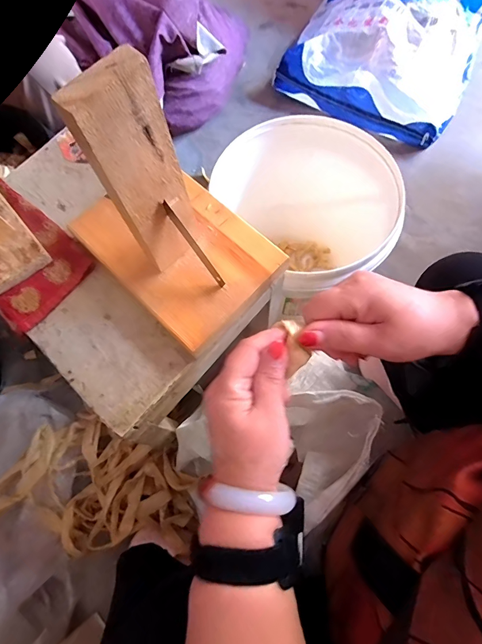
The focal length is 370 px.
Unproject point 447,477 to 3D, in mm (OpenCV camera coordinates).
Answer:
(152, 114, 275)

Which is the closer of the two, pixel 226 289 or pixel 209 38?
pixel 226 289

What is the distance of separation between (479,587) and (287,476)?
10.64 inches

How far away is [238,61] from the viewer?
1.061m

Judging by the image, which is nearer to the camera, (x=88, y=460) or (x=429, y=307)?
(x=429, y=307)

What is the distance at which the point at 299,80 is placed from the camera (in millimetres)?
1020

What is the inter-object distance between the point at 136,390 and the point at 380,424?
0.269 metres

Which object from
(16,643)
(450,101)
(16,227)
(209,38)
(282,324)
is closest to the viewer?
(282,324)

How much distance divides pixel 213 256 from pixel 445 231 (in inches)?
30.28

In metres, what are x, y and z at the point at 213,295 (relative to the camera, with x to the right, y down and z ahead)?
(-0.028, -0.026, 0.376)

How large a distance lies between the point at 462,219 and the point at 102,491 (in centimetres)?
100.6

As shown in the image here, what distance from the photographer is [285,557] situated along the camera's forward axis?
25.4 cm

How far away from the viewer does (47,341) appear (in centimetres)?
39.8

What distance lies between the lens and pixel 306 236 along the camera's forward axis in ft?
2.877

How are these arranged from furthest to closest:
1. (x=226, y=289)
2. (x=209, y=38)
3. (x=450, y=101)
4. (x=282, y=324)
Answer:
(x=450, y=101) → (x=209, y=38) → (x=226, y=289) → (x=282, y=324)

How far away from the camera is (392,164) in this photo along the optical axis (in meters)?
0.574

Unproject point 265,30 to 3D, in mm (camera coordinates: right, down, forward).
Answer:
(77, -922, 1186)

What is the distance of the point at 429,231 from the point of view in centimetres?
92.2

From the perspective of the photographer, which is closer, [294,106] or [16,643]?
[16,643]

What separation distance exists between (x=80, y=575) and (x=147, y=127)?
2.576 feet

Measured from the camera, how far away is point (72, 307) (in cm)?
41.3

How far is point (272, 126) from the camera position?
0.638 meters

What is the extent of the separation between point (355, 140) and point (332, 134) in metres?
0.039
